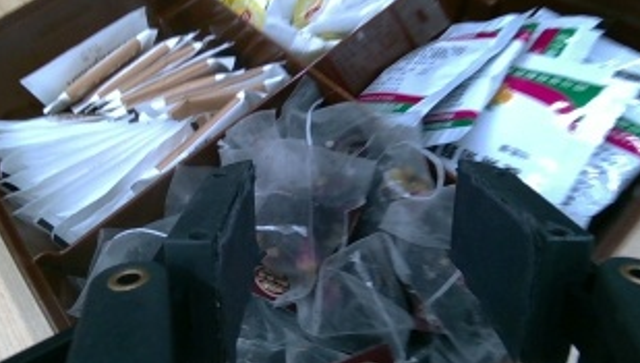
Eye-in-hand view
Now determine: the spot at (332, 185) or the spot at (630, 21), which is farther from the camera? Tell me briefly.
The spot at (630, 21), by depth.
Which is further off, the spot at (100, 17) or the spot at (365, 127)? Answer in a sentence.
The spot at (100, 17) is the farther one.
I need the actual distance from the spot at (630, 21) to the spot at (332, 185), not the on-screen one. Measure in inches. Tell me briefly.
About 6.1 inches, straight-line.
